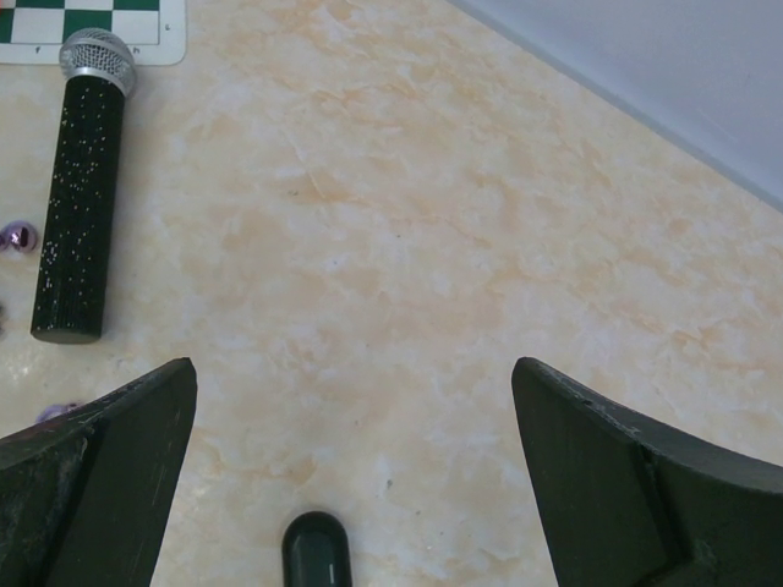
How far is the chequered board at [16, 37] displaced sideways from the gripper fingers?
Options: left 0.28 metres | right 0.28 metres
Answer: left 0.28 metres
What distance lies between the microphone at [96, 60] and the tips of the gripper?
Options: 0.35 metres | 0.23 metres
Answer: 0.35 metres
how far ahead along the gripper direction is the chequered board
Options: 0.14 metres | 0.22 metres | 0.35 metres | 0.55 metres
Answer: 0.35 metres
